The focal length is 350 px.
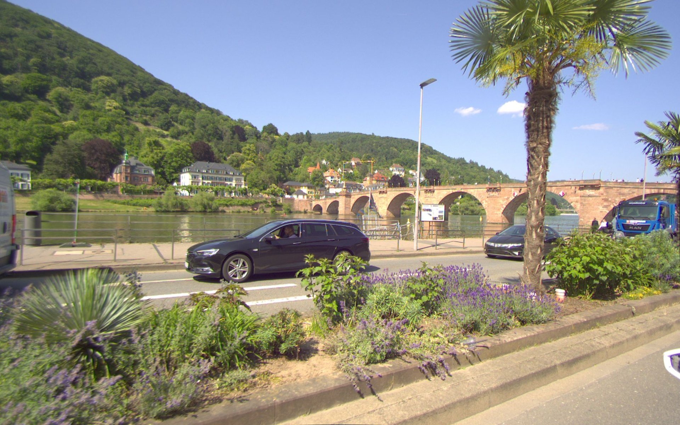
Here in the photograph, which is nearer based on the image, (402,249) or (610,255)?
(610,255)

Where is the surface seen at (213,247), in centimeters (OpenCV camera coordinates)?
(-288, 70, 778)

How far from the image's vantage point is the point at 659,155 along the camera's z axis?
934cm

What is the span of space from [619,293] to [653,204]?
2174 cm

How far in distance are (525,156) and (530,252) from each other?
1.34 m

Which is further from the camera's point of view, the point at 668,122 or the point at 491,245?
the point at 491,245

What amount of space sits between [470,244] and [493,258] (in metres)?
5.07

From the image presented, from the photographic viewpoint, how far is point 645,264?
22.4 ft

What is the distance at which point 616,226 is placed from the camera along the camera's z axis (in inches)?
902

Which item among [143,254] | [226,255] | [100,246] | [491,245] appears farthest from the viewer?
[491,245]

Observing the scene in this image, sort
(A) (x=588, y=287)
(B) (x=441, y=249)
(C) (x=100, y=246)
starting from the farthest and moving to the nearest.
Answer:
(B) (x=441, y=249), (C) (x=100, y=246), (A) (x=588, y=287)

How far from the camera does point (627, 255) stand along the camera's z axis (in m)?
6.02

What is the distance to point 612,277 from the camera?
603cm

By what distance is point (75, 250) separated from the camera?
34.4 feet

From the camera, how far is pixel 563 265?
18.5 feet

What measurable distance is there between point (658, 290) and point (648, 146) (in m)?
5.16

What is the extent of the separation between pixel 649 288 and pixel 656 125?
543 cm

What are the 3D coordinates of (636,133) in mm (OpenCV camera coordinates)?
(7955, -2123, 9422)

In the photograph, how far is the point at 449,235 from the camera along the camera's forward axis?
2283cm

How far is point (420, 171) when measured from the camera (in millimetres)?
15429

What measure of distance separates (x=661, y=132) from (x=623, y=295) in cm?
591

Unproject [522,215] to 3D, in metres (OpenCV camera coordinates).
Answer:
(2.63, 0.00, 5.10)

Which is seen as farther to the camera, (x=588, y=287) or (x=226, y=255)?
(x=226, y=255)
